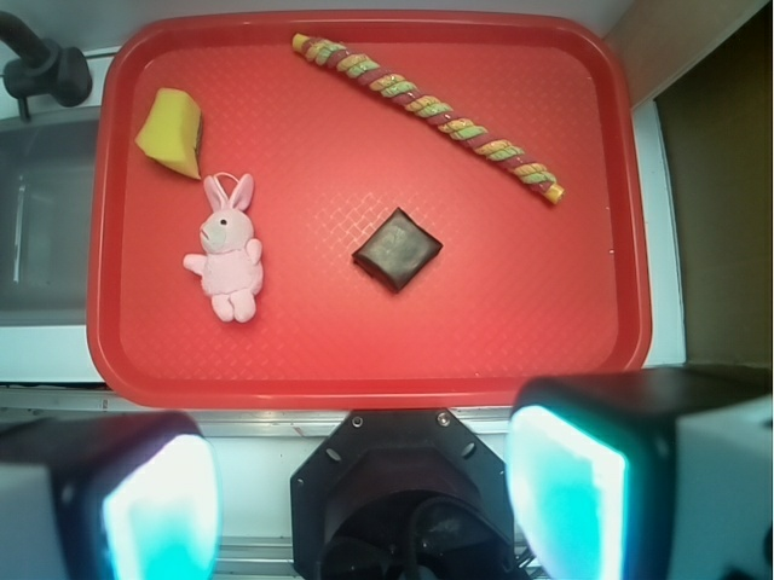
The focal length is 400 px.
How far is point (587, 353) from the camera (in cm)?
29.4
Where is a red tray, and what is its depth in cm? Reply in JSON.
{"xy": [363, 364], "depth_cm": 29.1}
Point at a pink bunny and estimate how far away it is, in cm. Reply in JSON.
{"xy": [225, 250], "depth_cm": 26.8}
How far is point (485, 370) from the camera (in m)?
0.292
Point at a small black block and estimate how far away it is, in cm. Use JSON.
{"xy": [398, 248], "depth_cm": 27.4}
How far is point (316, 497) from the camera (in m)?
0.267
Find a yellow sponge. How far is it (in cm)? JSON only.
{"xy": [171, 131], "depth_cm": 27.2}
